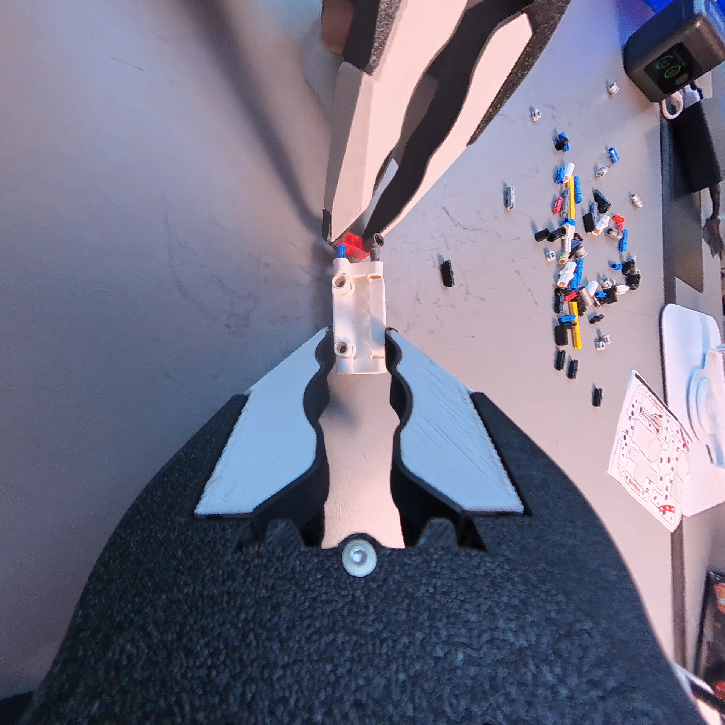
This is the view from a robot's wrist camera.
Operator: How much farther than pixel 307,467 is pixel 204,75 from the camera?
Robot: Around 6.6 cm.
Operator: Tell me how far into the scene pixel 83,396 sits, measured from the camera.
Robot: Around 11.1 cm.
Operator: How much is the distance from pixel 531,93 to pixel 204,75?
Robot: Around 25.8 cm.
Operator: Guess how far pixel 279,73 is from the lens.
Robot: Around 15.4 cm.
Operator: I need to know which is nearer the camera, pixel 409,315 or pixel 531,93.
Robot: Pixel 409,315.
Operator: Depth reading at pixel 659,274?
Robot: Around 33.8 cm.
